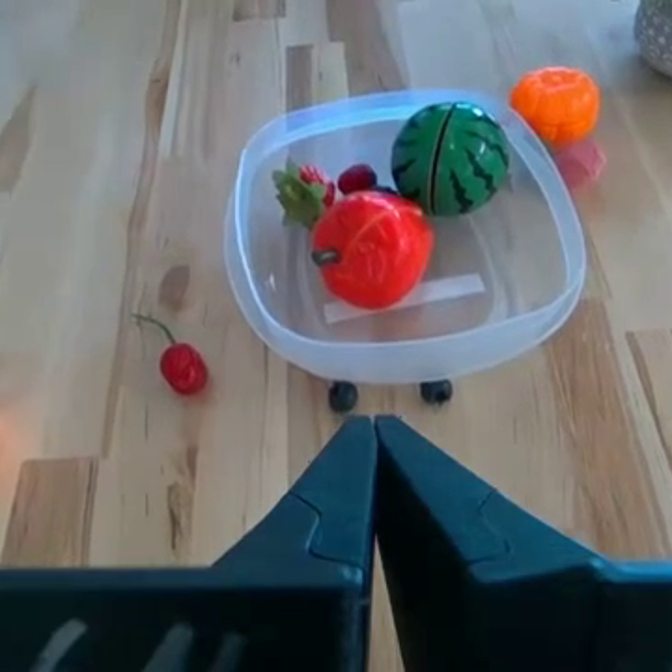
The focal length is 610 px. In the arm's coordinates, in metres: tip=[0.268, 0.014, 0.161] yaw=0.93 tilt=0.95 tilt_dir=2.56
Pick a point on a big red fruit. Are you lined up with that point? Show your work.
Big red fruit: pixel (370, 247)
Going straight down, the gripper lands at: (381, 612)
Error right in the picture ≈ 0.003 m
Error up in the picture ≈ 0.160 m
Picture right, in the arm's axes = (cos(yaw), sin(yaw)) = (cos(0.93), sin(0.93)) = (0.598, 0.802)
Picture up, in the arm's axes = (-sin(yaw), cos(yaw)) = (-0.802, 0.598)
Move = error right × picture right + error up × picture up = 0.003 × (0.598, 0.802) + 0.160 × (-0.802, 0.598) = (-0.127, 0.098) m
Goal = tip + move = (0.268, 0.014) + (-0.127, 0.098) = (0.141, 0.112) m
Distance to move = √((-0.127)² + 0.098²) = 0.160 m
Lined up (within 0.02 m)? 0.160 ≥ 0.02, so no
